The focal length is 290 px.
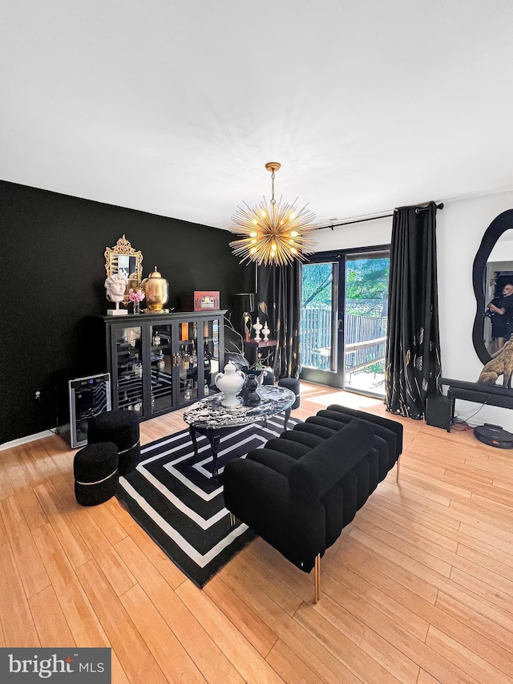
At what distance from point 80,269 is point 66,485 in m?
2.22

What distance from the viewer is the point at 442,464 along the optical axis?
8.84 feet

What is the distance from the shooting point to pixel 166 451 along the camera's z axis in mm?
2842

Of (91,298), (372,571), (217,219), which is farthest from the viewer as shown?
(217,219)

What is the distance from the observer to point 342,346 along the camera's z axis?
4.71 m

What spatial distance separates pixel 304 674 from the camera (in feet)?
3.92

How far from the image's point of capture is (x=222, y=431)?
9.10 feet

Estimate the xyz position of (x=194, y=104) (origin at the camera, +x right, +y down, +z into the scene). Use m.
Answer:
(-0.36, -1.36, 1.68)

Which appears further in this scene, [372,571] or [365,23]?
[372,571]

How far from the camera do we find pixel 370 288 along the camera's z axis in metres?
4.44

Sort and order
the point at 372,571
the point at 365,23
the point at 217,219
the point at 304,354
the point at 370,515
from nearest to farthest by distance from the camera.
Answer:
the point at 365,23, the point at 372,571, the point at 370,515, the point at 217,219, the point at 304,354

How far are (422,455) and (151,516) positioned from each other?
249 cm

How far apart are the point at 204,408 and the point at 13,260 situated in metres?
2.35

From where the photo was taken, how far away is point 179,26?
1205mm

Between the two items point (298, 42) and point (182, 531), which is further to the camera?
point (182, 531)

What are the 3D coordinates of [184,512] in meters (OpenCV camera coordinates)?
(-0.50, 1.20, 2.06)

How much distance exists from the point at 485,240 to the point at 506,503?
2625 mm

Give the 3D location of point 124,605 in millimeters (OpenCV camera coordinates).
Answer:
(-652, 1303, 1453)

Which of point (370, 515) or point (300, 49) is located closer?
point (300, 49)

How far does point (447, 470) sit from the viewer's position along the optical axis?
2607 millimetres

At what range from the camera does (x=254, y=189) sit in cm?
297

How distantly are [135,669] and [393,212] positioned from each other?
4606mm

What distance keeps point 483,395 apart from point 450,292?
1243 mm
